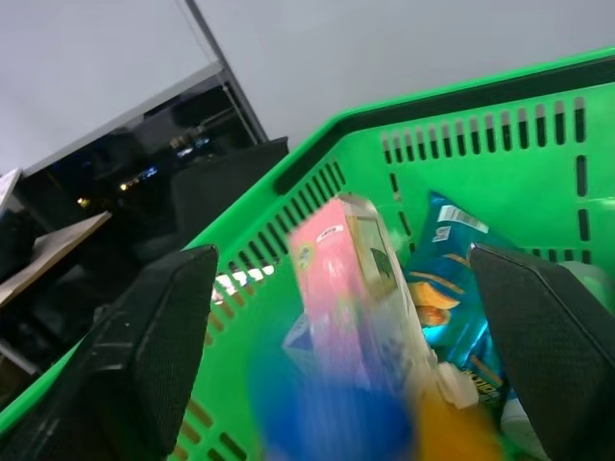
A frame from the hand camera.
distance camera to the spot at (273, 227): 0.302m
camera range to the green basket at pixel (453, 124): 0.319m
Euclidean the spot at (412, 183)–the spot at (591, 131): 0.145m
